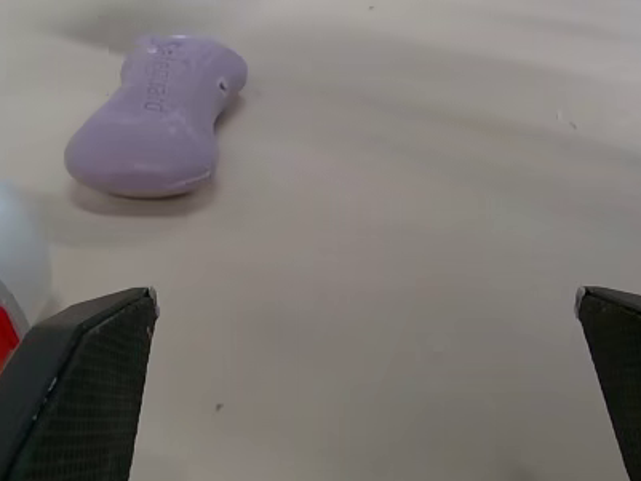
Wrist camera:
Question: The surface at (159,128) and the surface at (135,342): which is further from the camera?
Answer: The surface at (159,128)

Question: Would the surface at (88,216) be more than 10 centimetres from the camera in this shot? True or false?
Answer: True

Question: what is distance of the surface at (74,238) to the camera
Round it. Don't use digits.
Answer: Eighteen centimetres

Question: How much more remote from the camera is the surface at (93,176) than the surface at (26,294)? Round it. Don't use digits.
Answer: Five centimetres

